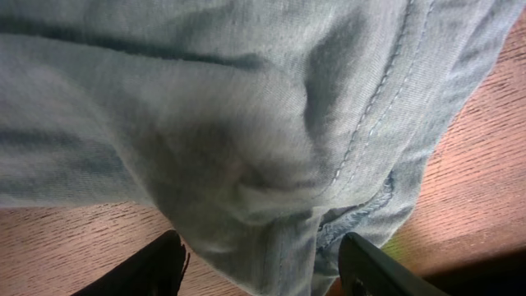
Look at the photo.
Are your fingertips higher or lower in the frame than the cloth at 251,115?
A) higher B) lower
B)
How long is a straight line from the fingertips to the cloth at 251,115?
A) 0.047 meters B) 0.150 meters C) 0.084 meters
A)
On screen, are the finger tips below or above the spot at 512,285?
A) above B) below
A)
